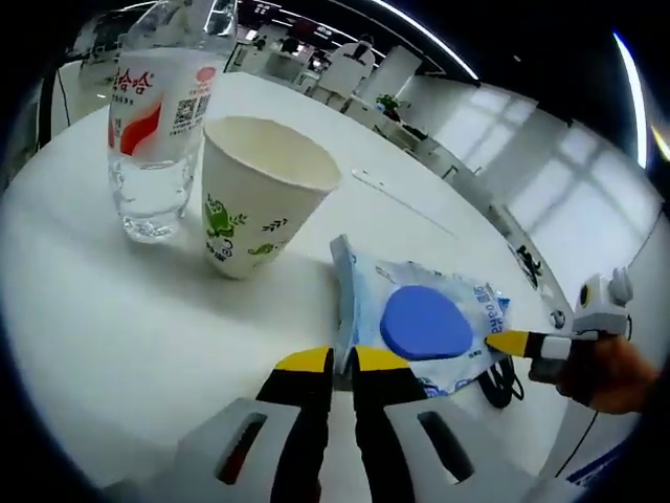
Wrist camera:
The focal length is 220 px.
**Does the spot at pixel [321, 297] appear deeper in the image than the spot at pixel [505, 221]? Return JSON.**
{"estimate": false}

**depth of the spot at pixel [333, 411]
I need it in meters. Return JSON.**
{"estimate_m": 0.105}

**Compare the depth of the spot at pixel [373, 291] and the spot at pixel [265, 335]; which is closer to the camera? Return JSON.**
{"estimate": "spot at pixel [265, 335]"}

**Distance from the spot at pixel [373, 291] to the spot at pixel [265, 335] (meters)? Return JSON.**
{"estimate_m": 0.085}

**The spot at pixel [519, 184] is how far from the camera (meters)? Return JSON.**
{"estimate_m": 2.069}

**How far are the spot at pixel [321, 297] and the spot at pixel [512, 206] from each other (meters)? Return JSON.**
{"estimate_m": 2.938}

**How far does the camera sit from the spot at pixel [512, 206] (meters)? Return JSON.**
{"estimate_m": 2.127}

